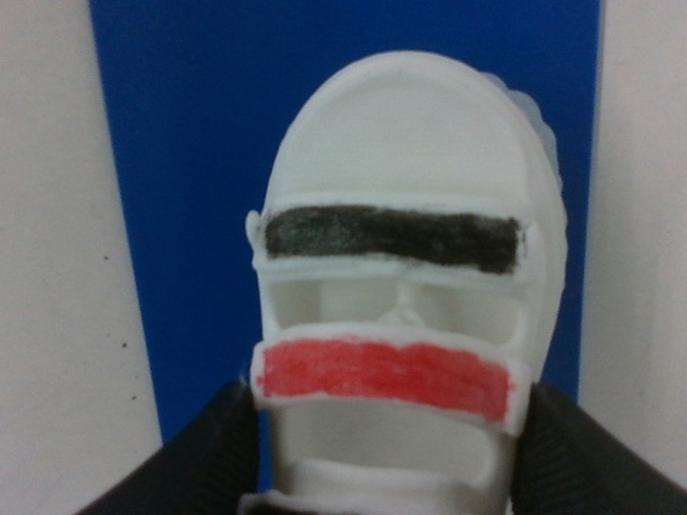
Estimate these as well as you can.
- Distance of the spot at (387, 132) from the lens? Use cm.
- Roughly 11.1 cm.
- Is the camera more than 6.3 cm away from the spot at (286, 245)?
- yes
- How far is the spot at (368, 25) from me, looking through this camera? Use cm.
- It's roughly 13.1 cm from the lens.
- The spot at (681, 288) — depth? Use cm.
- About 14.7 cm.
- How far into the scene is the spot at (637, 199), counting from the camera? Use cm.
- Estimated at 14.1 cm.
